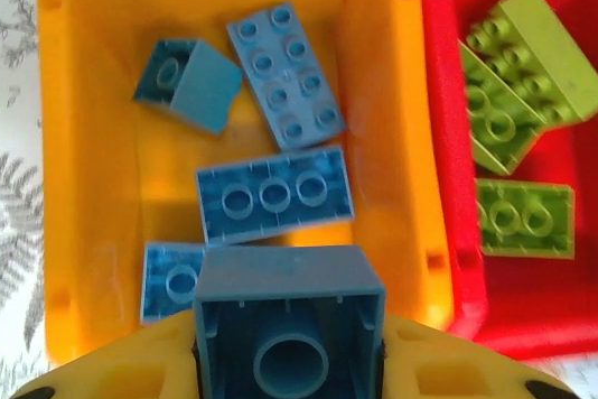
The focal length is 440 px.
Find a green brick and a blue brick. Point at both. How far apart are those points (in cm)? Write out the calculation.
Green brick: pixel (526, 217), depth: about 19.5 cm
Blue brick: pixel (288, 80), depth: about 19.1 cm
Difference in the image plane: about 12.3 cm
Depth difference = 19.5 - 19.1 = 0.4 cm
Straight-line distance = sqrt(difference in the image plane^2 + depth difference^2) = sqrt(12.3^2 + 0.4^2) = 12.3 cm
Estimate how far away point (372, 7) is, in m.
0.16
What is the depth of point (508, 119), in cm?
19.8
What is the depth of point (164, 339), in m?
0.08
